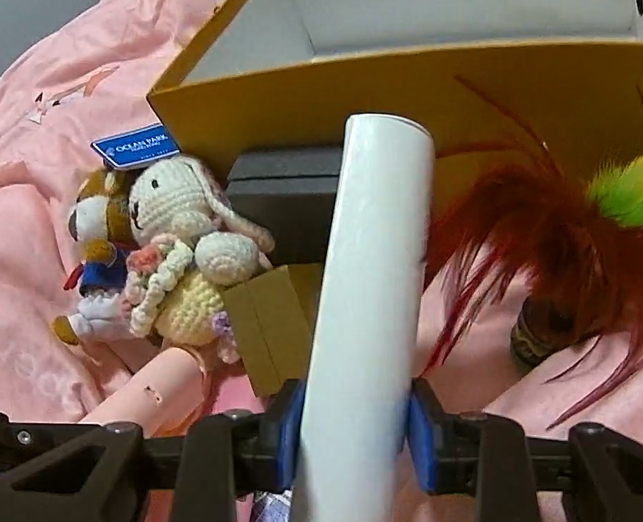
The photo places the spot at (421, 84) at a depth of 0.235 metres.
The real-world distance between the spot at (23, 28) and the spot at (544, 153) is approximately 1.576 metres.
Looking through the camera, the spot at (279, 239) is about 0.299 metres away.
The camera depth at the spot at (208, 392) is 0.285 metres.
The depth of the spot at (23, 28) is 1.287 metres.
